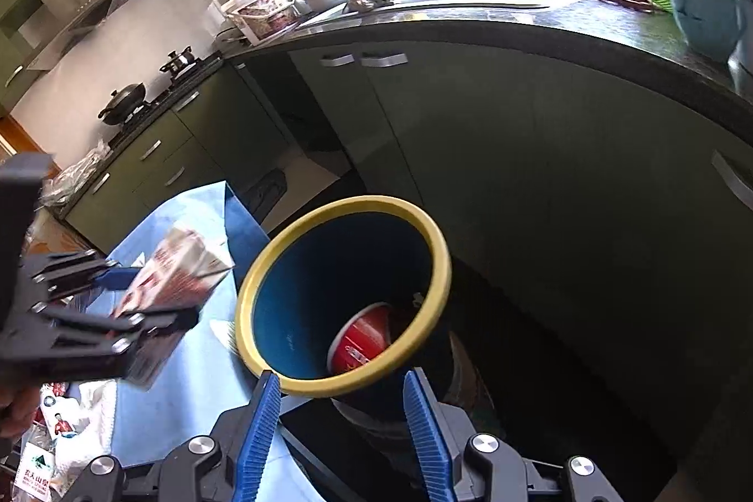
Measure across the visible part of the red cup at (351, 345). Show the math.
Physical span ≈ 10.4 cm
Edges: (327, 364), (389, 317)
Apparent span = √((389 − 327)² + (364 − 317)²) = 78 px
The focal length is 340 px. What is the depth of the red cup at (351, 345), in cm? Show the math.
Depth = focal length × physical span ÷ apparent span = 340 × 10.4 ÷ 78 = 45.3 cm
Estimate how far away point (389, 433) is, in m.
0.50
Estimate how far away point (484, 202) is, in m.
0.62
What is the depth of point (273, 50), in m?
0.87
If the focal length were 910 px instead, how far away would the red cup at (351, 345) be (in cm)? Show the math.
Depth = focal length × physical span ÷ apparent span = 910 × 10.4 ÷ 78 = 121.3 cm
